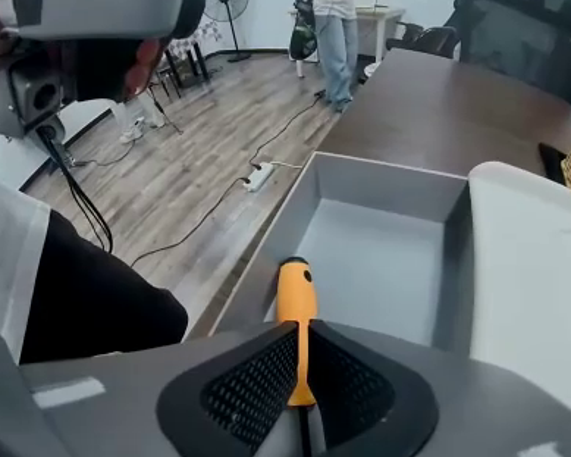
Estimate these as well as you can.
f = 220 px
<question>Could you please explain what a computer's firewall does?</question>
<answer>A firewall monitors network traffic and blocks connections that its rules don't allow.</answer>
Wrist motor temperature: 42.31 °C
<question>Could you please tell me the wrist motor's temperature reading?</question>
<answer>The wrist motor temperature reads 42.31 °C.</answer>
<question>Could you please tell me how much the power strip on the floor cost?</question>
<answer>I'm sorry, but I can't tell what it cost from a photo.</answer>
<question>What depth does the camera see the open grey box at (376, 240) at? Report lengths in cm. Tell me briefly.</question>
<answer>Close to 18 centimeters.</answer>
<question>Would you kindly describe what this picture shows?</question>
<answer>A gripper holds an orange-handled tool over an open grey box beside a dark table, with a person standing in the background of a room with a wood-look floor.</answer>
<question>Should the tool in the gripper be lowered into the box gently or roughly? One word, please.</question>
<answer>Gently</answer>
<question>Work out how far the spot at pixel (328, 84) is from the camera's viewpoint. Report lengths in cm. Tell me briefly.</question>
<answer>Roughly 147 centimeters.</answer>
